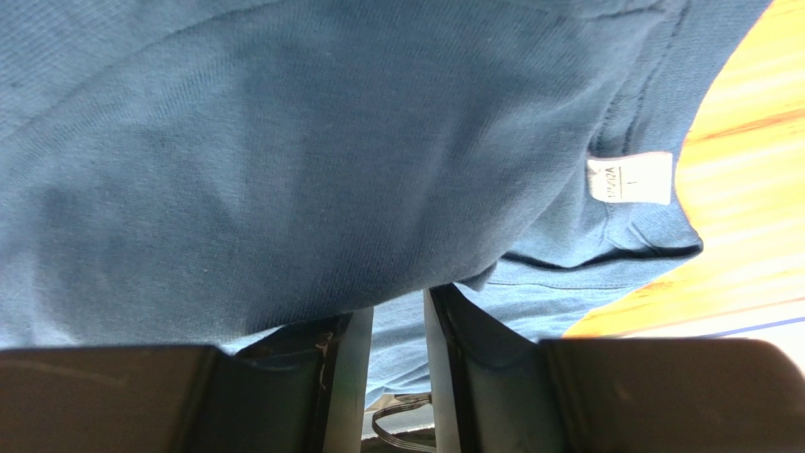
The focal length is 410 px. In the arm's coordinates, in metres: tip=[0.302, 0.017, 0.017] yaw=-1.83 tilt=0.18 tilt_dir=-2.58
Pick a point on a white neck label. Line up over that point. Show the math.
White neck label: at (630, 178)
Where the gripper would land: (395, 270)
Gap right in the picture ≈ 0.068 m
Gap up in the picture ≈ 0.045 m
Picture right, in the arm's axes = (cos(yaw), sin(yaw)) = (cos(-1.83), sin(-1.83)) = (-0.256, -0.967)
Picture up, in the arm's axes = (-sin(yaw), cos(yaw)) = (0.967, -0.256)
Move = gap right × picture right + gap up × picture up = 0.068 × (-0.256, -0.967) + 0.045 × (0.967, -0.256) = (0.026, -0.077) m
Target = tip + move = (0.302, 0.017) + (0.026, -0.077) = (0.328, -0.060) m
Length of the move = √(0.026² + (-0.077)²) = 0.081 m
Already lined up (within 0.02 m)? 0.081 ≥ 0.02, so no
